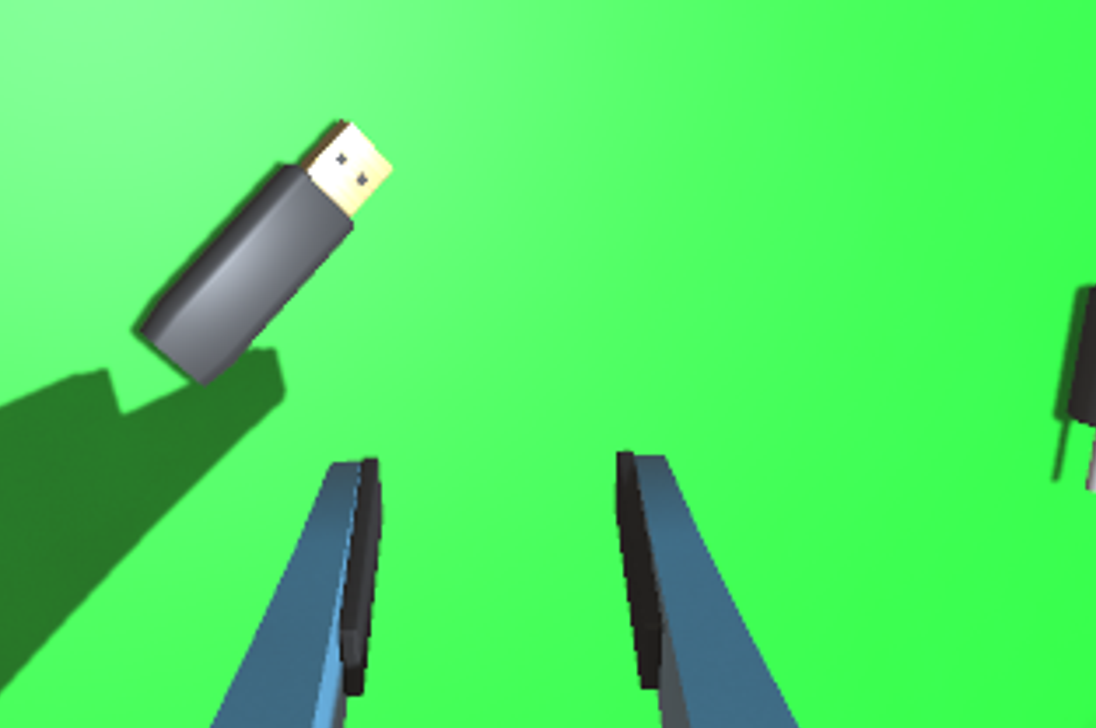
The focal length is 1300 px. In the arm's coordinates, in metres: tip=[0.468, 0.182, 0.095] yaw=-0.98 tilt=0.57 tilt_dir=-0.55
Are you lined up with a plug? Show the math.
Plug: pixel (264, 253)
Spot straight below the gripper: (274, 335)
Error right in the image ≈ -0.003 m
Error up in the image ≈ 0.017 m
Image right, in the arm's axes = (cos(yaw), sin(yaw)) = (cos(-0.98), sin(-0.98)) = (0.557, -0.830)
Image up, in the arm's axes = (-sin(yaw), cos(yaw)) = (0.830, 0.557)
Move = error right · image right + error up · image up = -0.003 · (0.557, -0.830) + 0.017 · (0.830, 0.557) = (0.012, 0.012) m
Goal = tip + move = (0.468, 0.182) + (0.012, 0.012) = (0.480, 0.194) m
Distance to move = √(0.012² + 0.012²) = 0.017 m
Lined up (within 0.02 m)? 0.017 < 0.02, so yes
